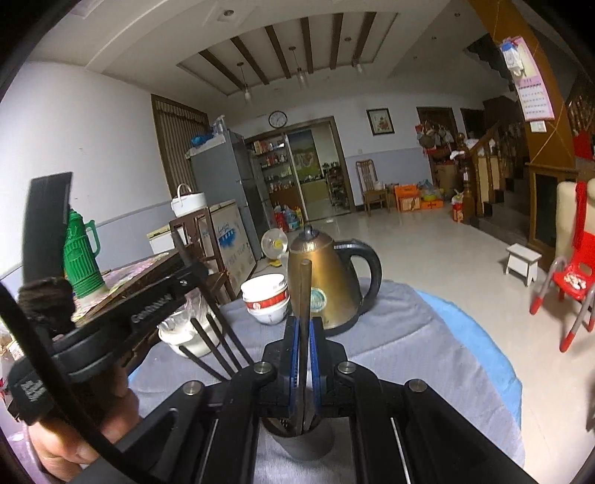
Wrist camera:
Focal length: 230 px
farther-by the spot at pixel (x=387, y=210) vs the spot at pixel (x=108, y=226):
2.69 m
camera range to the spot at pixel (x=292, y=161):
4.36 m
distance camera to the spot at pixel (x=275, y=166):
4.40 m
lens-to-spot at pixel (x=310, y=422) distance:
0.20 m
